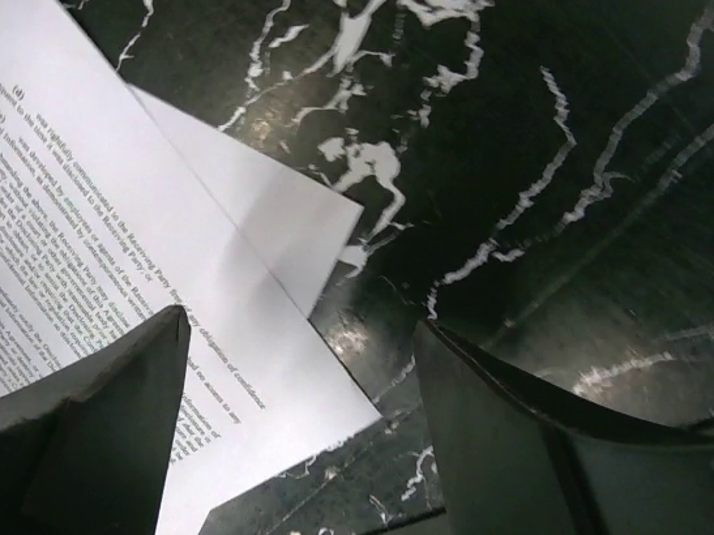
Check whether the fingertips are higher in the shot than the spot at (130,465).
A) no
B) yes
B

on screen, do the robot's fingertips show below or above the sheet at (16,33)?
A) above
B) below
B

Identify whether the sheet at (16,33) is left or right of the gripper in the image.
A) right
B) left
B

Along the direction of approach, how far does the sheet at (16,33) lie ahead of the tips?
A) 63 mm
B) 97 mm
B

